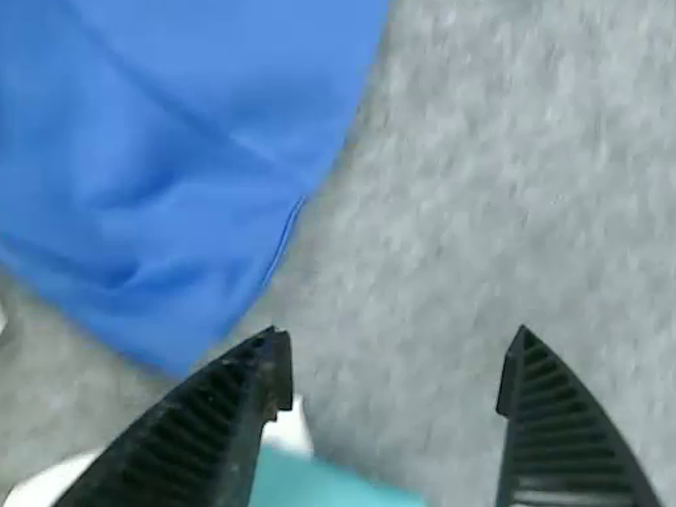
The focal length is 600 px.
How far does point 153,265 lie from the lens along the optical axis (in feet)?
0.760

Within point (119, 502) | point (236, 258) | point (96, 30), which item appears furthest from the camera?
point (236, 258)

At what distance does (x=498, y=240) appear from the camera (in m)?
0.257

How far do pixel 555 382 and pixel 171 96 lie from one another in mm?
160

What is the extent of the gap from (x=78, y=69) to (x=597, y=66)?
190 millimetres

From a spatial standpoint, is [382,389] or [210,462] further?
[382,389]

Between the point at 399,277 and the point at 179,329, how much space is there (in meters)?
0.095

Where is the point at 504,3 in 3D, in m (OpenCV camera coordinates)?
(0.060, -0.090, 0.219)

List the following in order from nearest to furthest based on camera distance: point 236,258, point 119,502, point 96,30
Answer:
point 119,502
point 96,30
point 236,258

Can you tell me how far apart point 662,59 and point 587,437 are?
19.8 cm

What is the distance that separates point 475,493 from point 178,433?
260 mm

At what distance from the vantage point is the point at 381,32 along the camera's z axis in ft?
0.708

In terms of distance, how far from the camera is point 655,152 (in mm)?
255

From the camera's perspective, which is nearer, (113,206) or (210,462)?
(210,462)

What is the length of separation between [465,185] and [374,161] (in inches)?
1.55

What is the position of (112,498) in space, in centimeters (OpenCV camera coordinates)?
(-3.2, 3.5, 8.4)

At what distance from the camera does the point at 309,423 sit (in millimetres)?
279

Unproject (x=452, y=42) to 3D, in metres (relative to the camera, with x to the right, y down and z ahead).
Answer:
(0.042, -0.077, 0.221)

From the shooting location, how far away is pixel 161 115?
212 mm

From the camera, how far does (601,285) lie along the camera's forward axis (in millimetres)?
277

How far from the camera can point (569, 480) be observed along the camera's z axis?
0.286 feet

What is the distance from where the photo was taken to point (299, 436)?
279 mm

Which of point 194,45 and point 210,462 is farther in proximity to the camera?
point 194,45
